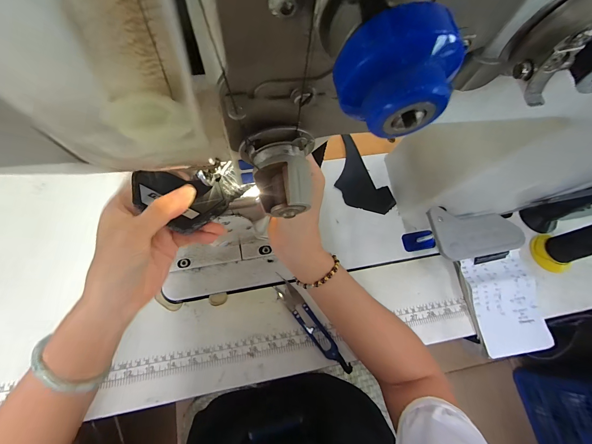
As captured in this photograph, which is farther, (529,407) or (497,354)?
(529,407)

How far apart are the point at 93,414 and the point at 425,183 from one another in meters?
0.511

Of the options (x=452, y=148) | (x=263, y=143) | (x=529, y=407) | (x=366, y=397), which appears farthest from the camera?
(x=529, y=407)

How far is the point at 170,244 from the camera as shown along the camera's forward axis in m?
0.248

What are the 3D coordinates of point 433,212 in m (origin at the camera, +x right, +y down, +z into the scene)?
(0.176, -0.012, 0.353)

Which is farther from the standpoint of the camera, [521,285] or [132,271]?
[521,285]

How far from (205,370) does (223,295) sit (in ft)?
0.313

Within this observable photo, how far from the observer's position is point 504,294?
0.417 m

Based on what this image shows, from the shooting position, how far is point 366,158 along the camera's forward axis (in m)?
0.472

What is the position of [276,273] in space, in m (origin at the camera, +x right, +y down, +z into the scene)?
(-0.029, 0.076, 0.408)

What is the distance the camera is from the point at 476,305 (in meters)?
0.408

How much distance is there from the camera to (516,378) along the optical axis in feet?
4.722

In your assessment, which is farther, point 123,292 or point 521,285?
point 521,285

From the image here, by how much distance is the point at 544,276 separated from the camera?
0.467 m

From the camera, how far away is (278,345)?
1.215ft

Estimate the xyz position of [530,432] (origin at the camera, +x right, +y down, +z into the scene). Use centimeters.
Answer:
(112.3, 101.0, 132.5)

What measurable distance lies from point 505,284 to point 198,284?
45.5 cm

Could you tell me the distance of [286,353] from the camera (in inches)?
14.54

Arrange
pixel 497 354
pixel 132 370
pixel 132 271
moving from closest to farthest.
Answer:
pixel 132 271 → pixel 132 370 → pixel 497 354

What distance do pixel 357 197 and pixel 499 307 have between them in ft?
0.890

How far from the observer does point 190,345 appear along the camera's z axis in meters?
0.365

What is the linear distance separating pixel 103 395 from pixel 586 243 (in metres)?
0.708

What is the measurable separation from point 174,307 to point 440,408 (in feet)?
1.092
